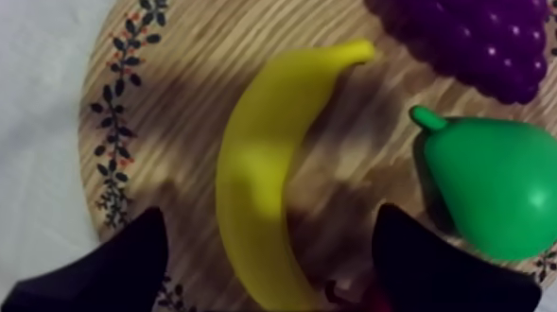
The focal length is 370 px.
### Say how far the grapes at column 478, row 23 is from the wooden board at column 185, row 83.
14.4 cm

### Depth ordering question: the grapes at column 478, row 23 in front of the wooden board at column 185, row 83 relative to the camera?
Yep

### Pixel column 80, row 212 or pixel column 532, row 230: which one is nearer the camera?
Pixel column 532, row 230

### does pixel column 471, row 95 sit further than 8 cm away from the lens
Yep

